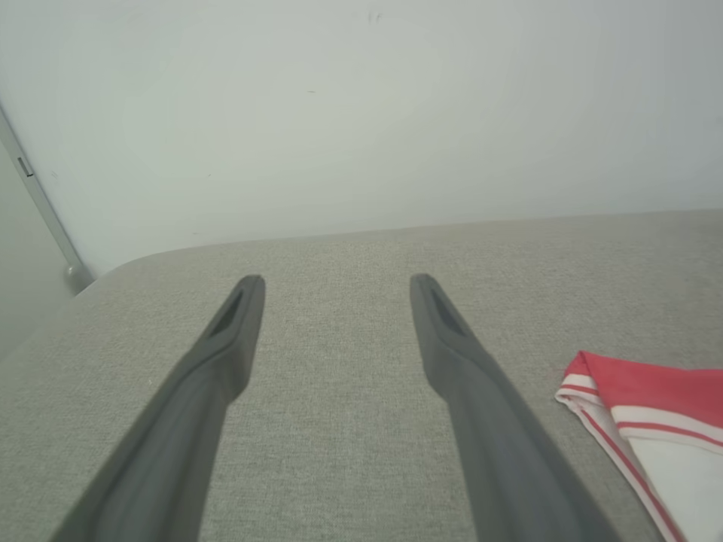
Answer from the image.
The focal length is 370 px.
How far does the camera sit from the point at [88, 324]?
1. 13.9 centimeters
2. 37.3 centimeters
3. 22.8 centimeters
2.
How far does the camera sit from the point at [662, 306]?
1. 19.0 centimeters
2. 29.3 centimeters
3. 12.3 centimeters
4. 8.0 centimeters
2.
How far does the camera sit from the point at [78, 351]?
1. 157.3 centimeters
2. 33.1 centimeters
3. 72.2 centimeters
2.
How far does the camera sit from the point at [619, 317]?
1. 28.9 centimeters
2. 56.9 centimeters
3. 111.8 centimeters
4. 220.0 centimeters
1.
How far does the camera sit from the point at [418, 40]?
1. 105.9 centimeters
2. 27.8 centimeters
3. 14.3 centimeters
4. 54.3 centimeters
4.
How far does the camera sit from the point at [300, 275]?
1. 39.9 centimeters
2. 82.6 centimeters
1.
